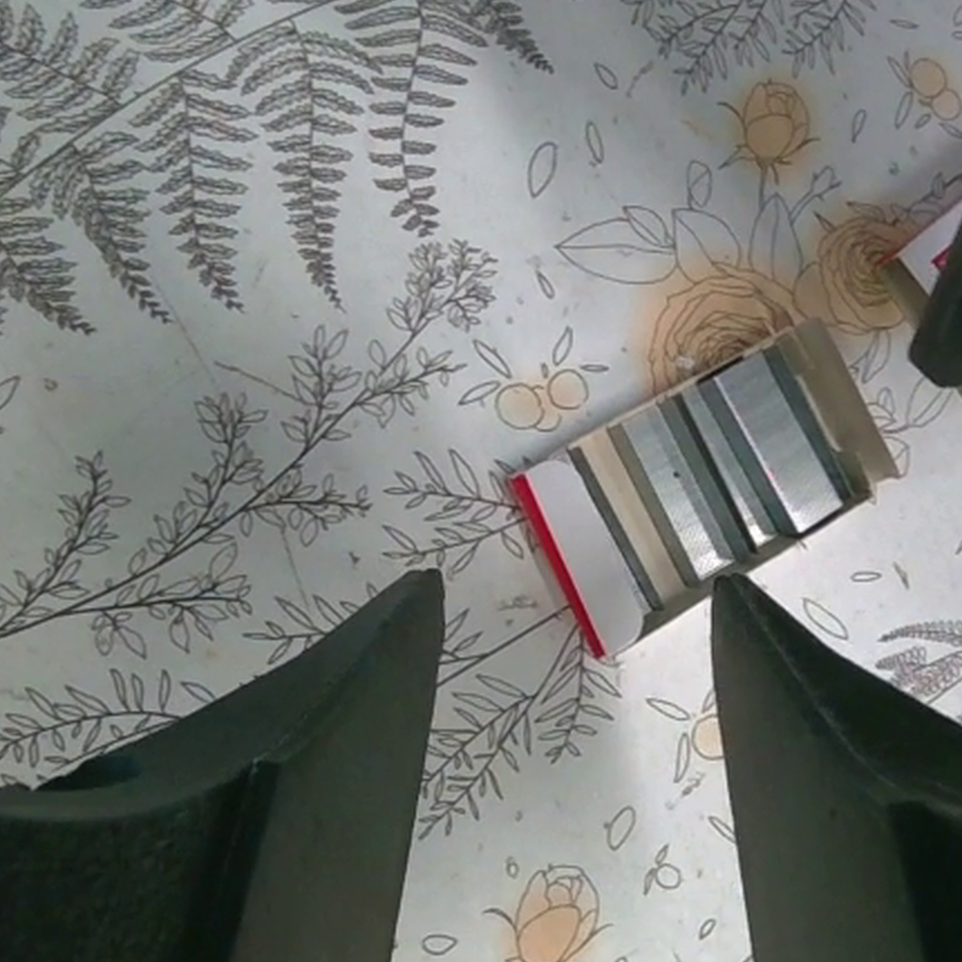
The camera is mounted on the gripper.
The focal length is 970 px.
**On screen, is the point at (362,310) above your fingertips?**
yes

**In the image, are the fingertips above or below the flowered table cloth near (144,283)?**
below

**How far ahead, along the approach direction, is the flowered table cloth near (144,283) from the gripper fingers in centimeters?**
5.5

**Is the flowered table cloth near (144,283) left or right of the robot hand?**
left

